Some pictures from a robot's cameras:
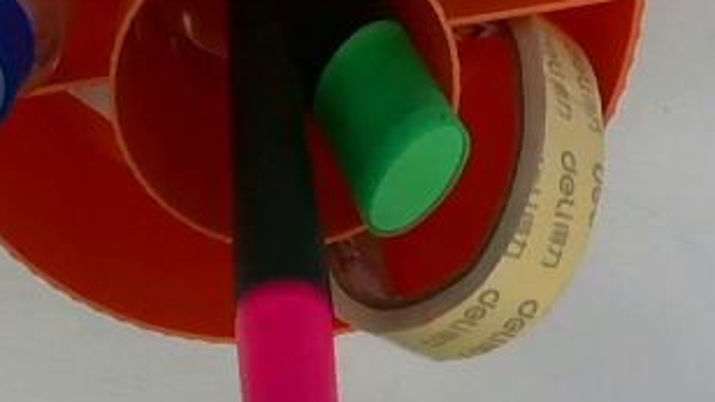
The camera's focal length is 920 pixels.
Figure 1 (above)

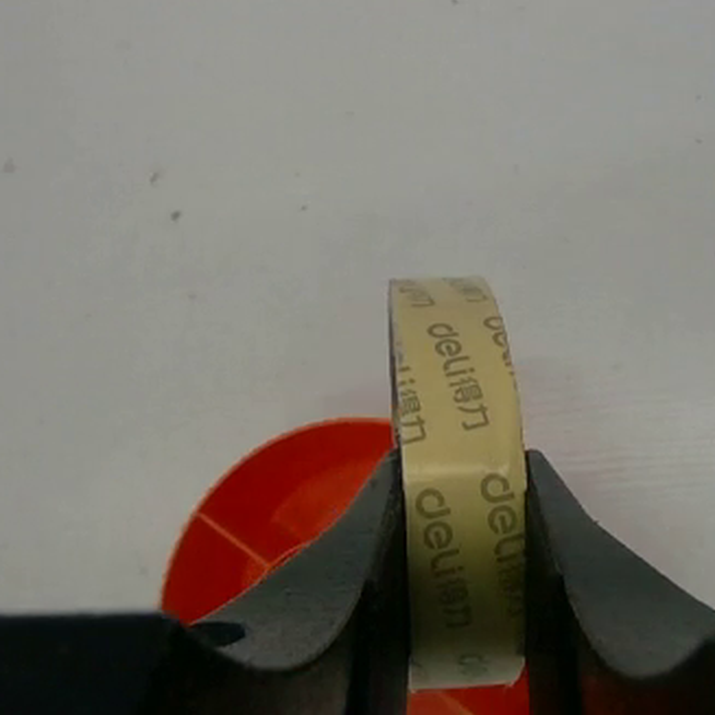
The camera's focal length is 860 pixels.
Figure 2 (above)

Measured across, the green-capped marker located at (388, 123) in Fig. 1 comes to 2.4 cm.
